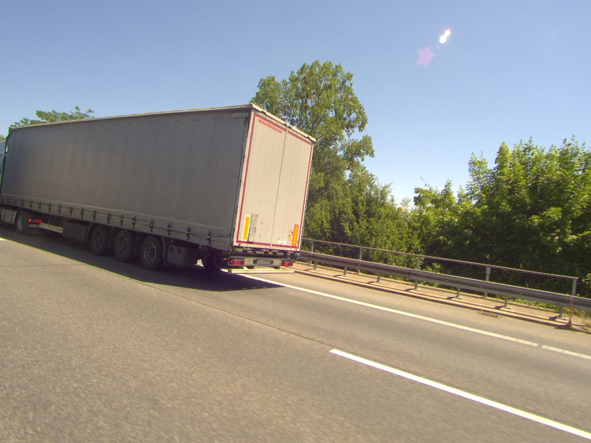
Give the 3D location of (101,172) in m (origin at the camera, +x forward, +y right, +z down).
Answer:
(11.38, -5.79, -1.40)

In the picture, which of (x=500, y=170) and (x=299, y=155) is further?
(x=500, y=170)

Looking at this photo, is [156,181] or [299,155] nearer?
[299,155]

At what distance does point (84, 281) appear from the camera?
7.32 m

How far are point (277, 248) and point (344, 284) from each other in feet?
16.3

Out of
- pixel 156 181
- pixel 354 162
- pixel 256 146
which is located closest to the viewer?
pixel 256 146

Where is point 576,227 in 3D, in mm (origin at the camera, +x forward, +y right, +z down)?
(12395, 10061, 220)

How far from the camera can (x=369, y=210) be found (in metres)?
16.4

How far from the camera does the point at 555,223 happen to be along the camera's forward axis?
1221 centimetres

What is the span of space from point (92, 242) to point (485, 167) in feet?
52.3

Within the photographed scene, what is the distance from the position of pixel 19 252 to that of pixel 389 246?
12271mm

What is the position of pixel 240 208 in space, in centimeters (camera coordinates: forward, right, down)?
(787, -115, -27)

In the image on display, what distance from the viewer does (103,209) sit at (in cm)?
1120

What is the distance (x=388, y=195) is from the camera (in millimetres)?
18616

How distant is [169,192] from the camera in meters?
9.34

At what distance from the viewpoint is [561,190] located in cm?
1337

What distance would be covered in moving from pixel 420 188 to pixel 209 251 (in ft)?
52.6

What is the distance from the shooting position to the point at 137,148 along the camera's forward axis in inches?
411

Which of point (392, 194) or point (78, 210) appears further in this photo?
point (392, 194)

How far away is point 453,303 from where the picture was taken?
10.2 metres

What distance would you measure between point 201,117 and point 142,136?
8.01ft

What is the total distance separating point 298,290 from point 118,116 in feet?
23.7

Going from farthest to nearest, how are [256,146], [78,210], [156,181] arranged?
[78,210] → [156,181] → [256,146]
